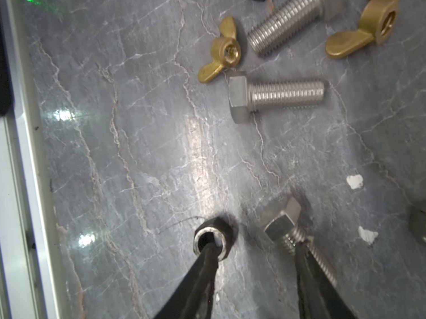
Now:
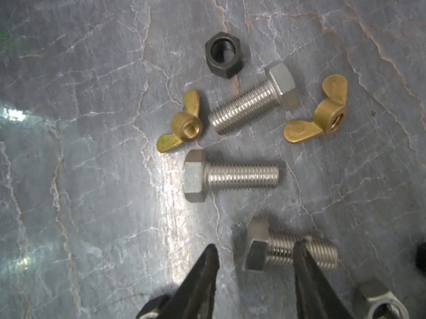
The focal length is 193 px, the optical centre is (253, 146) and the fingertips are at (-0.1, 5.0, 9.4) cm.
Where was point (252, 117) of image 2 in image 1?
[292, 34]
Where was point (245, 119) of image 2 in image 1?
[285, 36]
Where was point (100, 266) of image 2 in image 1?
[159, 194]
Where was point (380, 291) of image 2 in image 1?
out of view
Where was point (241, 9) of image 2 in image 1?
out of view
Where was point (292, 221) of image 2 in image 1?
[339, 142]
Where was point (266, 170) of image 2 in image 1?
[311, 85]
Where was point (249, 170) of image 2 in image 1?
[293, 86]
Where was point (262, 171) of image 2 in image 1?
[306, 87]
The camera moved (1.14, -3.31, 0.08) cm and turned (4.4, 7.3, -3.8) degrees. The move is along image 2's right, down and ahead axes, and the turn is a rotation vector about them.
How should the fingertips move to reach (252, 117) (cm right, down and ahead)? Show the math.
Match in image 1: (292, 34)
Lens distortion: small
With the camera's turn undone = (292, 34) rotated by (-4.4, -7.3, 3.8) degrees = (272, 57)
Disparity in y = 57 − 117 = -60 px
Pixels from centre = 57 − 146 = -89 px
Depth = (focal length × move down − pixels from centre × move ahead) ÷ disparity = (193 × (-3.31) − (-89) × 0.08) ÷ (-60) = (-638.83 − (-7.12)) ÷ (-60) = -631.71 ÷ (-60) = 10.5 cm
Right of the camera = (x − centre x) × depth ÷ focal length = (252 − 253) × 10.5 ÷ 193 = -0.1 cm
Down from the camera = (y − centre y) × depth ÷ focal length = (117 − 146) × 10.5 ÷ 193 = -1.6 cm
From the fingertips = (right, down, depth) − fingertips = (-0.1, -1.6, 10.5) − (-0.1, 5.0, 9.4) = (0.0, -6.6, 1.1) cm
Between the fingers? no
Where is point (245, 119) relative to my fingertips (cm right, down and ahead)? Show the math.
Match in image 1: (285, 36)
Lens distortion: small
With the camera's turn undone = (285, 36) rotated by (-4.4, -7.3, 3.8) degrees = (266, 58)
Disparity in y = 58 − 119 = -61 px
Pixels from centre = 58 − 146 = -88 px
Depth = (focal length × move down − pixels from centre × move ahead) ÷ disparity = (193 × (-3.31) − (-88) × 0.08) ÷ (-61) = (-638.83 − (-7.04)) ÷ (-61) = -631.79 ÷ (-61) = 10.4 cm
Right of the camera = (x − centre x) × depth ÷ focal length = (245 − 253) × 10.4 ÷ 193 = -0.4 cm
Down from the camera = (y − centre y) × depth ÷ focal length = (119 − 146) × 10.4 ÷ 193 = -1.5 cm
From the fingertips = (right, down, depth) − fingertips = (-0.4, -1.5, 10.4) − (-0.1, 5.0, 9.4) = (-0.3, -6.5, 1.0) cm
Between the fingers? no
